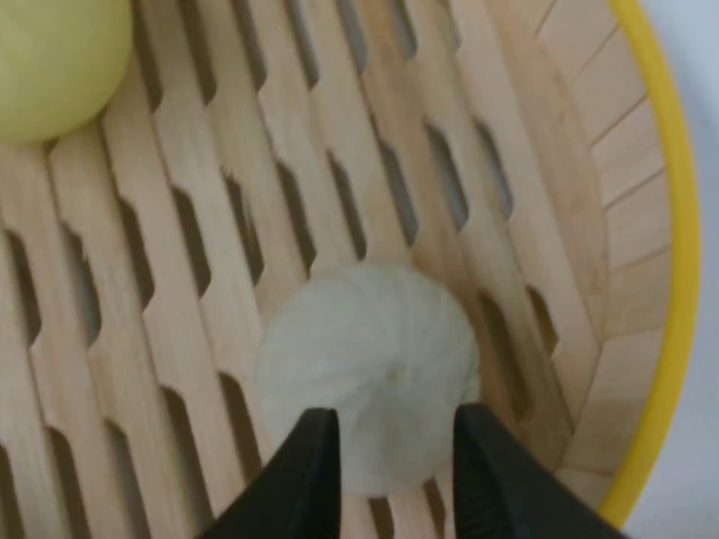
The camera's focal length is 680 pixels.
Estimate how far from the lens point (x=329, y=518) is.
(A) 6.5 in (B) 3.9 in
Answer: (B) 3.9 in
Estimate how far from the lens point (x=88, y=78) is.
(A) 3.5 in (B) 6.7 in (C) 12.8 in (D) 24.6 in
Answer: (B) 6.7 in
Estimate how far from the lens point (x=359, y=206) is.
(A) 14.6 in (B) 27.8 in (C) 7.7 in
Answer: (C) 7.7 in
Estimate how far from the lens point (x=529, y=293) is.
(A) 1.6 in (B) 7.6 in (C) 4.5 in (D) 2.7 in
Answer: (B) 7.6 in
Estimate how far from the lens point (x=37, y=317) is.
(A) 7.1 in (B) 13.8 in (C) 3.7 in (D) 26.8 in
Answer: (A) 7.1 in
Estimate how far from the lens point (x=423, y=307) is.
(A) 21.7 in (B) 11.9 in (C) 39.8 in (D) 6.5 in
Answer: (D) 6.5 in
